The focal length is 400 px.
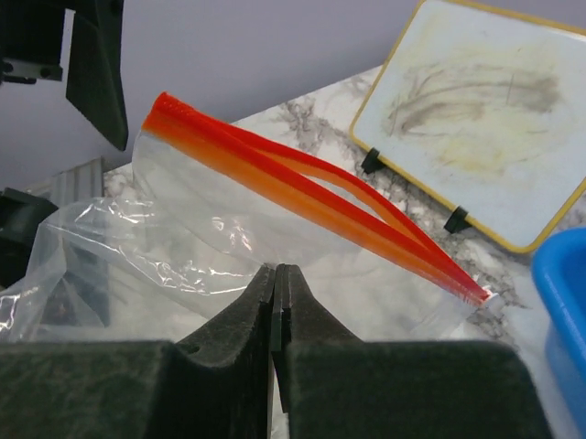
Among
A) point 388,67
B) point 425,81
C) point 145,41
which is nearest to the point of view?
point 425,81

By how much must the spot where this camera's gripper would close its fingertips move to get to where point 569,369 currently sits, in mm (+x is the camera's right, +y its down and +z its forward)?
(214, 95, 145)

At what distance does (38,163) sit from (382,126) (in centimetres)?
58.1

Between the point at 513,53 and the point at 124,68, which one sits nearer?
the point at 513,53

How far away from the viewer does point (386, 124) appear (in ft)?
1.742

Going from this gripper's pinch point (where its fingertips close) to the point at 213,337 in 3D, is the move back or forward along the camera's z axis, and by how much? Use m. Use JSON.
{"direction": "back", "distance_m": 0.069}

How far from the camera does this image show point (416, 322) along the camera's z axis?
15.64 inches

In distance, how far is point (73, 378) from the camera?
32 millimetres

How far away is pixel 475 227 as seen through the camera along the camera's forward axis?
0.429m

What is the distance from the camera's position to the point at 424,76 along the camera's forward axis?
1.632ft

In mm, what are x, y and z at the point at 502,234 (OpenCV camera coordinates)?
(217, 16, 406)

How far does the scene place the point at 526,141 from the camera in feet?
1.314

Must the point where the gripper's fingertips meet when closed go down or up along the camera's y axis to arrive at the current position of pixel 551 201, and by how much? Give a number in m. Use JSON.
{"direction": "up", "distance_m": 0.037}

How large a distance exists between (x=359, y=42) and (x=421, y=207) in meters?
0.408

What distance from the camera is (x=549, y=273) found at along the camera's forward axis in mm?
267

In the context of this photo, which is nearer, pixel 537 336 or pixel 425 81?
pixel 537 336

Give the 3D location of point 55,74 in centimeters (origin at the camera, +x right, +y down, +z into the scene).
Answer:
(-15.0, -9.1, 25.0)

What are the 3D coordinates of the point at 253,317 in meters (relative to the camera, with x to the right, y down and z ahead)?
(-0.009, 0.023, 0.091)

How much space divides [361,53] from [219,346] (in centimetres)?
78.1

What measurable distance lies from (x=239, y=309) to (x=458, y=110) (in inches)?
17.42

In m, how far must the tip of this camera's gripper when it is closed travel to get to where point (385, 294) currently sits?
0.301

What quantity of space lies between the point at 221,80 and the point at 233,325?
677mm

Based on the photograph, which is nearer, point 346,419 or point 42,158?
point 346,419

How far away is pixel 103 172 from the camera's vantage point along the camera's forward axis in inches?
27.56

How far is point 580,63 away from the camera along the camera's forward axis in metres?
0.373

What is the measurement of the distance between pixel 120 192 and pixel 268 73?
333mm

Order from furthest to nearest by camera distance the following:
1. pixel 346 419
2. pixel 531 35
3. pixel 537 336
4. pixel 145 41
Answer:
pixel 145 41
pixel 531 35
pixel 537 336
pixel 346 419
